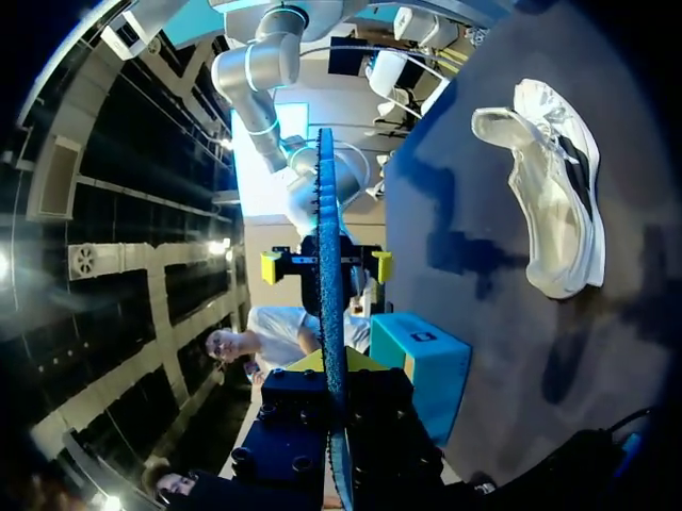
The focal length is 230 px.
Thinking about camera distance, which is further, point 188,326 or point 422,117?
point 188,326

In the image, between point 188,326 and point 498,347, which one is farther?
point 188,326

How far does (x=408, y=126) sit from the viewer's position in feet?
5.779

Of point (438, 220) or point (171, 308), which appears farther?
point (171, 308)

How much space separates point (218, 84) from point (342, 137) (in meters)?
1.998

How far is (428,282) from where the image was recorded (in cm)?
61.9

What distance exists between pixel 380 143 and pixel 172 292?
4.276 meters

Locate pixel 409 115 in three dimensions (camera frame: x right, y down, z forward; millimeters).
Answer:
(652, -1338, 1688)

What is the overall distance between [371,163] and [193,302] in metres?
4.330

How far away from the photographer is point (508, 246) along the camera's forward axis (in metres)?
0.305

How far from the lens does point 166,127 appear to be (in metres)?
2.761

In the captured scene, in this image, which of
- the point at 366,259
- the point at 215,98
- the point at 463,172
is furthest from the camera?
the point at 215,98

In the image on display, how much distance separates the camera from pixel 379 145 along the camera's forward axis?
82.85 inches

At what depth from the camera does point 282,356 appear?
1.010m

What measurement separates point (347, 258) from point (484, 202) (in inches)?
12.05

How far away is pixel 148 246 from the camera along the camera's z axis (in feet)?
9.373

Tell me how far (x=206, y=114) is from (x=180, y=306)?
424.8 centimetres

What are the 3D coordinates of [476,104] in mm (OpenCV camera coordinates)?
(288, -325, 319)

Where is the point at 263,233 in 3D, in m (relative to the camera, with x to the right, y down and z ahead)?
(-0.805, -0.290, 2.315)

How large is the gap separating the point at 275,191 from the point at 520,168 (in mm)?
1998

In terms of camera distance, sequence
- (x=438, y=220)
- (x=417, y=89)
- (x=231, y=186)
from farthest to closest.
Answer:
(x=231, y=186) → (x=417, y=89) → (x=438, y=220)

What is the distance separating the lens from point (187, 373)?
3476mm

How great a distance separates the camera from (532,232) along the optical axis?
0.179 meters
